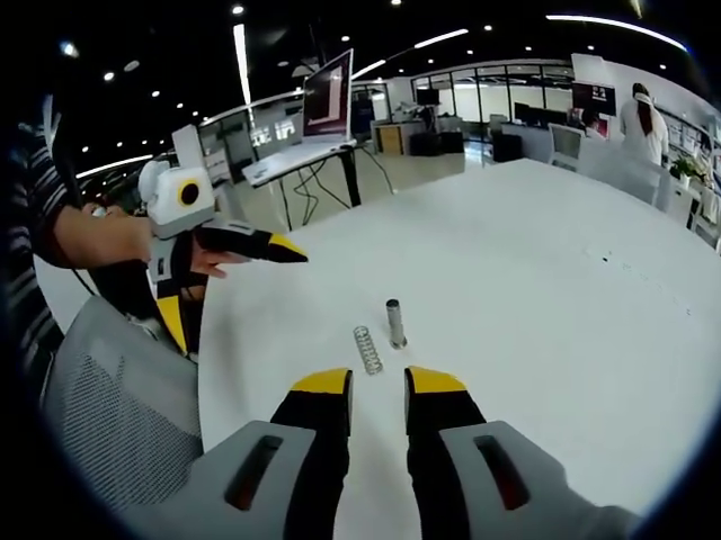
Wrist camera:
Need the farther of the spot at pixel (530, 399) and the spot at pixel (533, 284) from the camera.
spot at pixel (533, 284)
Need the farther of the spot at pixel (492, 334) and the spot at pixel (325, 286) from the camera.
spot at pixel (325, 286)
Need the farther of the spot at pixel (535, 253) and the spot at pixel (526, 227) from the camera.
spot at pixel (526, 227)
